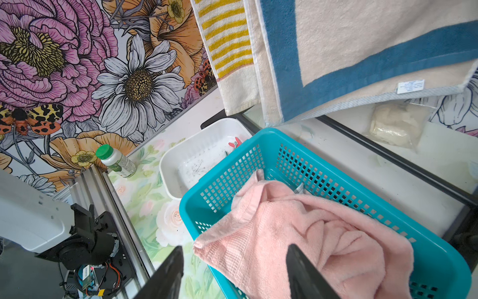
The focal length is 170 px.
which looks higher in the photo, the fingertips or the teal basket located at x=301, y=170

the teal basket located at x=301, y=170

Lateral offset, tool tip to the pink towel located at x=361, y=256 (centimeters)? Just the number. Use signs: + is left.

-18.4

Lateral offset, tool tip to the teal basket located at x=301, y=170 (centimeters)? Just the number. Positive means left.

-13.9

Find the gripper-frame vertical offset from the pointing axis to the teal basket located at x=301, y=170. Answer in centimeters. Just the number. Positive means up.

-9.7

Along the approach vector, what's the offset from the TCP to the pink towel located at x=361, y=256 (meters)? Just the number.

0.097

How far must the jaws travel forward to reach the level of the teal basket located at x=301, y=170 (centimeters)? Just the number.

24.4

